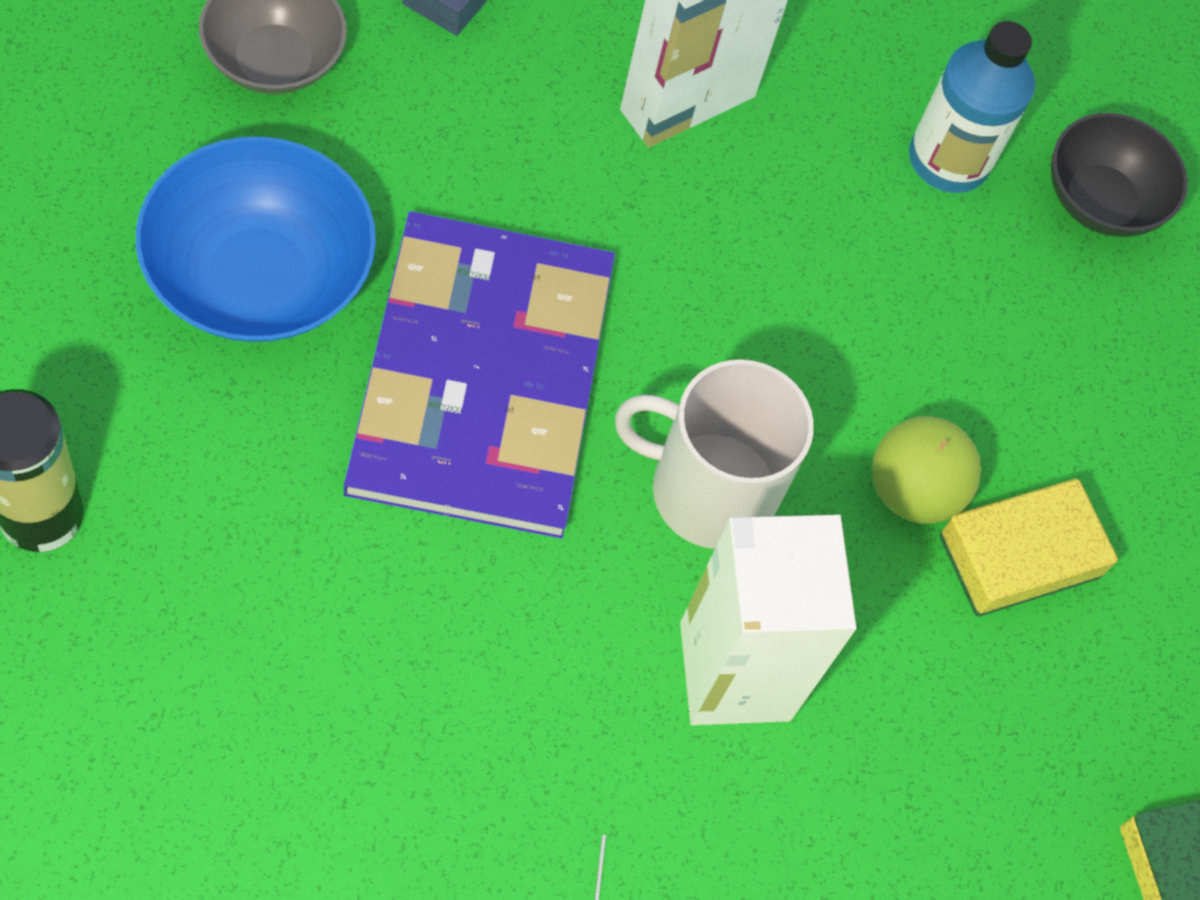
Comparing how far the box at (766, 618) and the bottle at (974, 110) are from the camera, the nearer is the box.
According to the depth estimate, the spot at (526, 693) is 126 centimetres from the camera.
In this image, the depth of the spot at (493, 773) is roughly 123 centimetres.
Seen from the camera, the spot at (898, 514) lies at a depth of 132 centimetres.
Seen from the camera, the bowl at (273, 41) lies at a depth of 144 centimetres.
